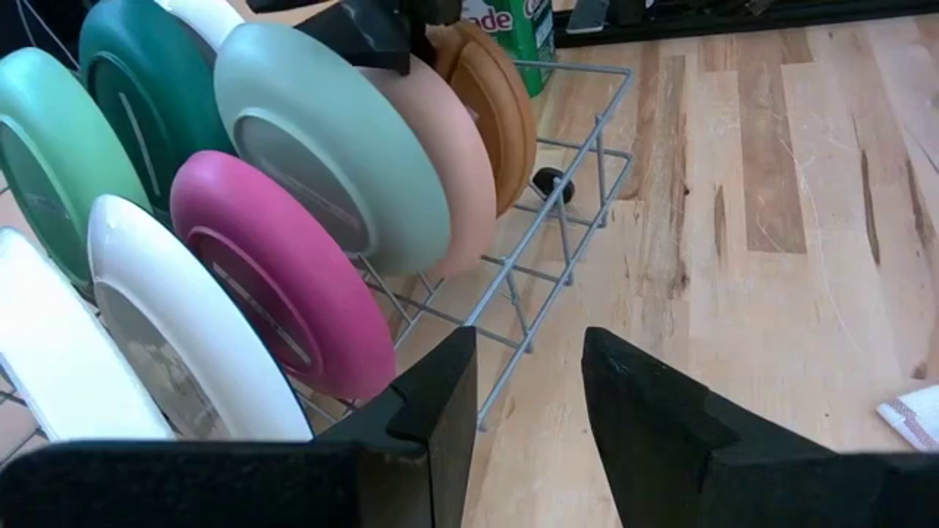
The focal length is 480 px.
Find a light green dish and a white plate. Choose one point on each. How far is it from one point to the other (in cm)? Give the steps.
Light green dish: at (320, 132), depth: about 26.8 cm
White plate: at (90, 402), depth: about 17.4 cm
Offset across the image: about 13.8 cm
Depth offset = 26.8 - 17.4 = 9.4 cm
Total distance = sqrt(offset across the image^2 + depth offset^2) = sqrt(13.8^2 + 9.4^2) = 16.7 cm
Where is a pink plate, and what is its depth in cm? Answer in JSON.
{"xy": [282, 269], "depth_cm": 24.5}
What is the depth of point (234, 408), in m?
0.212
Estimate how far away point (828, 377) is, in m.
0.329
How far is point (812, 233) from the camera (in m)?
0.404
